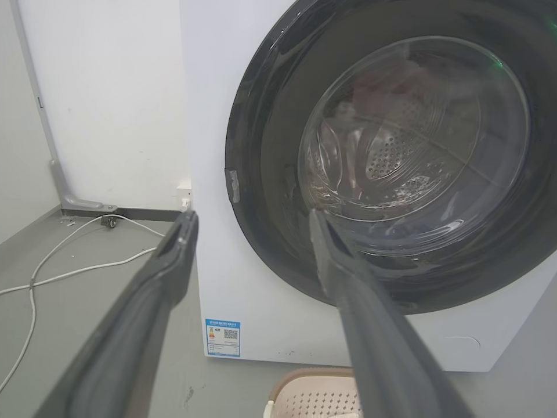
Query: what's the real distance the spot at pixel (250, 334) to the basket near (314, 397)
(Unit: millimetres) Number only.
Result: 166
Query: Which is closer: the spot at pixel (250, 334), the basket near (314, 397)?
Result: basket near (314, 397)
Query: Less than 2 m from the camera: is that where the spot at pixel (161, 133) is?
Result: Yes.
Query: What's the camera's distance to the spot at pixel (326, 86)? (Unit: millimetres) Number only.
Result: 356
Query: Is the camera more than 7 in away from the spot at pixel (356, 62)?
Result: Yes.
